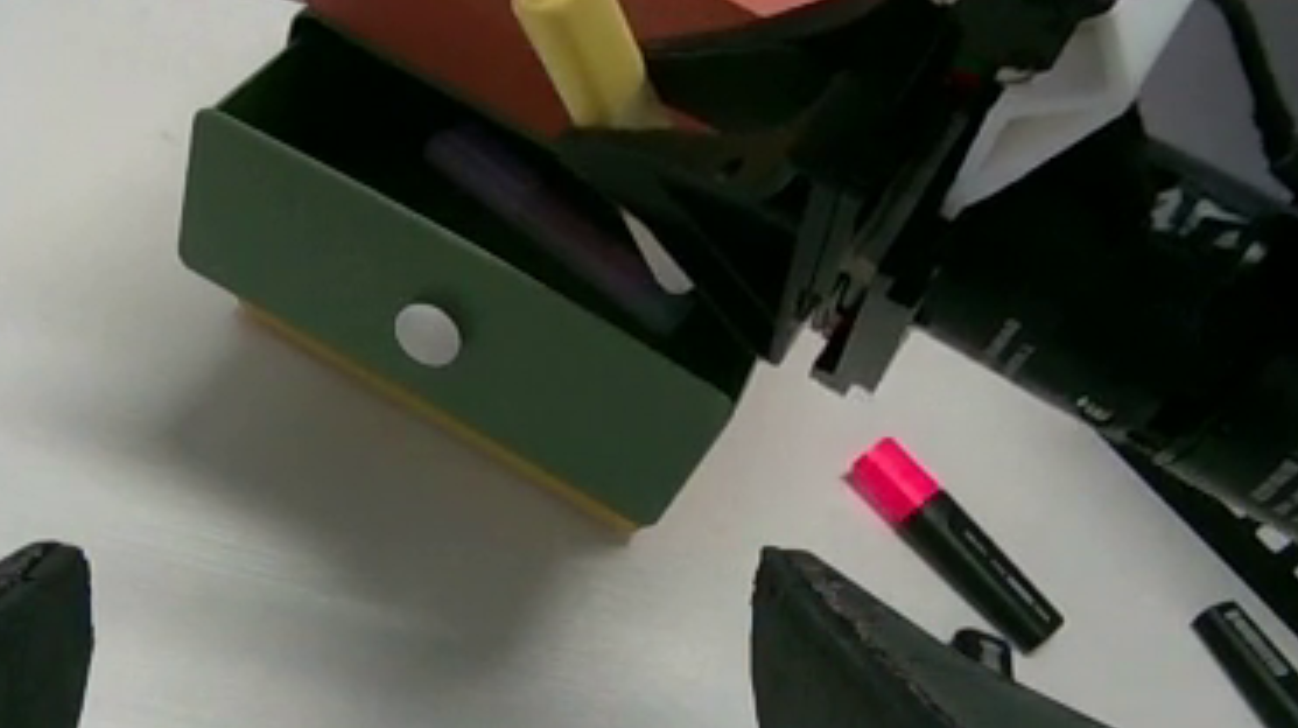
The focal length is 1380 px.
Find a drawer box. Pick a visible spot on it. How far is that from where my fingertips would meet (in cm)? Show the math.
Where the fingertips would meet: at (413, 578), depth ≈ 14.9 cm
Drawer box: at (323, 218), depth ≈ 41.6 cm
Ahead = object depth − fingertip depth = 41.6 − 14.9 = 26.7 cm
Right of the fingertips ≈ -3.7 cm
Down from the fingertips ≈ -7.8 cm
Total distance = √(ahead² + right² + down²) = √(26.7² + (-3.7)² + (-7.8)²) = 28.1 cm
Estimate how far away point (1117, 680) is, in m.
0.56
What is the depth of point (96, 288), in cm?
54.8
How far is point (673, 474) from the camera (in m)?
0.42
